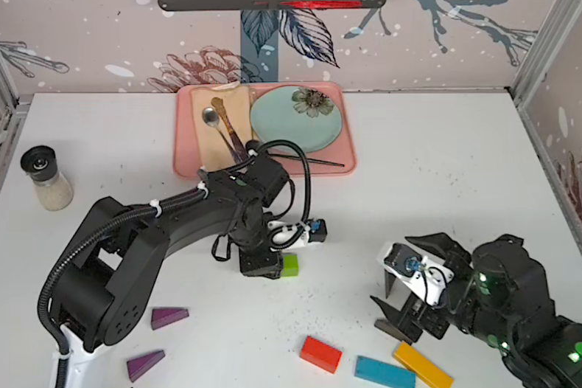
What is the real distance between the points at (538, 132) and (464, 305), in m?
0.735
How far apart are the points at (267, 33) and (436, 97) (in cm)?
42.3
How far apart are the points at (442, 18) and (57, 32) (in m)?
0.817
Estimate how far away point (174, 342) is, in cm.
87.7
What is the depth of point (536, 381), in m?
0.534
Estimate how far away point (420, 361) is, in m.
0.854
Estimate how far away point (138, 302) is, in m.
0.552
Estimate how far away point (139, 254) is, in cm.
53.6
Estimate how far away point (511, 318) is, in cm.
56.4
